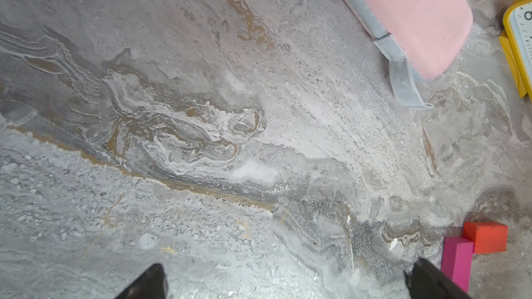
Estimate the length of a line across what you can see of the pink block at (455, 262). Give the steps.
Real size ≈ 3.1 cm
Endpoints: (442, 261), (471, 265)
Size in pixels = √((471 - 442)² + (265 - 261)²) = 29 px
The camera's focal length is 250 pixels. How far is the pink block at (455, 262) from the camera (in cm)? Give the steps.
Depth = focal length · real size / size in pixels = 250 · 3.1 / 29 = 26.7 cm
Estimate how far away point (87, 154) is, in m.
0.150
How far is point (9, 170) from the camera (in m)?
0.137
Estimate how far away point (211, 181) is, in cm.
17.9
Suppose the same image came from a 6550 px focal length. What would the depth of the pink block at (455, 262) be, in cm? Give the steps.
Depth = focal length · real size / size in pixels = 6550 · 3.1 / 29 = 700.2 cm
